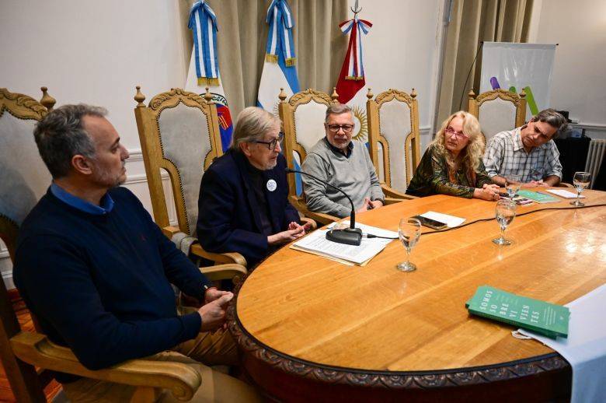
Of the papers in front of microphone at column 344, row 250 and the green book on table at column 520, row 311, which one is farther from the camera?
The papers in front of microphone
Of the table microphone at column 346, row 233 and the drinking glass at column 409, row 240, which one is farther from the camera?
The table microphone
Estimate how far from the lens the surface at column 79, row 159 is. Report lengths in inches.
42.6 inches
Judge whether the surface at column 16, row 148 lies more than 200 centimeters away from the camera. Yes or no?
No
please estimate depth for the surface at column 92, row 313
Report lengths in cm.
99.6 centimeters
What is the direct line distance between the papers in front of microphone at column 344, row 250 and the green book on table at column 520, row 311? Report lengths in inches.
20.0 inches
